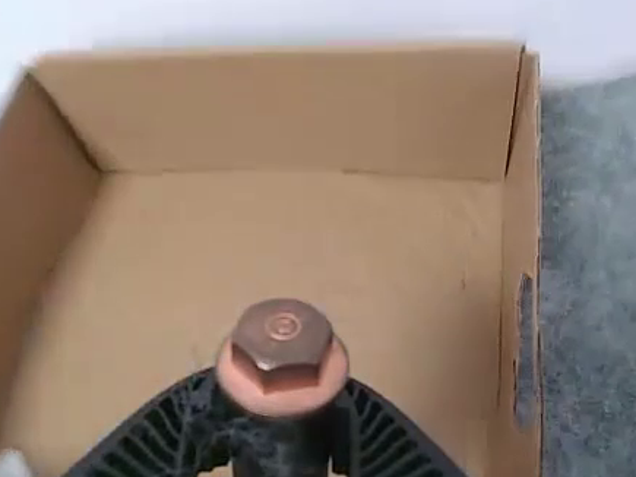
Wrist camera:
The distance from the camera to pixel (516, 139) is 25.7 centimetres.
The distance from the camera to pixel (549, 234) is 26.7 centimetres.
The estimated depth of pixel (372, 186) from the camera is 28.8 centimetres.
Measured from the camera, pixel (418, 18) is 28.7 centimetres away.
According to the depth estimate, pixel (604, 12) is 28.3 centimetres from the camera.
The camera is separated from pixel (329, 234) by 27.8 centimetres.
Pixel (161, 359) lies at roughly 25.9 centimetres from the camera.
